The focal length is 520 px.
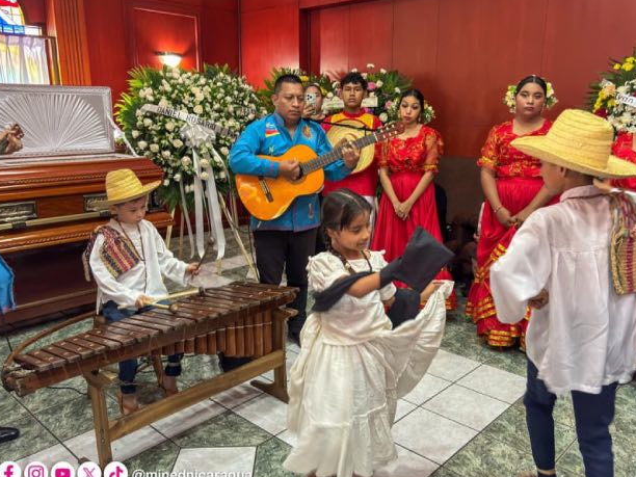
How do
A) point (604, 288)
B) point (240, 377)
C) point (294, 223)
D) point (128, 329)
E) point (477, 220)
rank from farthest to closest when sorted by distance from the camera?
point (477, 220) > point (294, 223) > point (240, 377) > point (128, 329) > point (604, 288)

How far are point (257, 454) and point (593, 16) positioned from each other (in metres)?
4.33

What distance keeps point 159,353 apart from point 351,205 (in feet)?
3.81

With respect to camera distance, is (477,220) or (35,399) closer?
(35,399)

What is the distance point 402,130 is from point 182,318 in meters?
2.22

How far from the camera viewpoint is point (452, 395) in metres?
2.91

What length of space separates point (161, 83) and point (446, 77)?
112 inches

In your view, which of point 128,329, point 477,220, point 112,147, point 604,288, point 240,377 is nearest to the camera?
point 604,288

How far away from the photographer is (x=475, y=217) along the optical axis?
4.76m

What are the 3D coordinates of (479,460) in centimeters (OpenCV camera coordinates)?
(73, 101, 231)

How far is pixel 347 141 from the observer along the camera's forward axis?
324cm

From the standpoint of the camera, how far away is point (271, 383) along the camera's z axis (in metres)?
2.93

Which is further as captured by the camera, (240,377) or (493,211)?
(493,211)

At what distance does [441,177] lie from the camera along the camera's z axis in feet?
17.6

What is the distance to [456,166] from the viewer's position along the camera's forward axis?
5.25 m

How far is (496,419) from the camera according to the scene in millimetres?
2653

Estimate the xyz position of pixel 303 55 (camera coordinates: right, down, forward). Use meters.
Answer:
(-0.18, -2.39, 6.76)

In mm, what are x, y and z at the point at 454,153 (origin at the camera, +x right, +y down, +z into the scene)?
(1424, -887, 5324)

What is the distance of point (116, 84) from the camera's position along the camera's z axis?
6.62 m

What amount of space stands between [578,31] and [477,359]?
9.93 ft

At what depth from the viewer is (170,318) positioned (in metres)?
2.29

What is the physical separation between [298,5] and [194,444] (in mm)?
5671
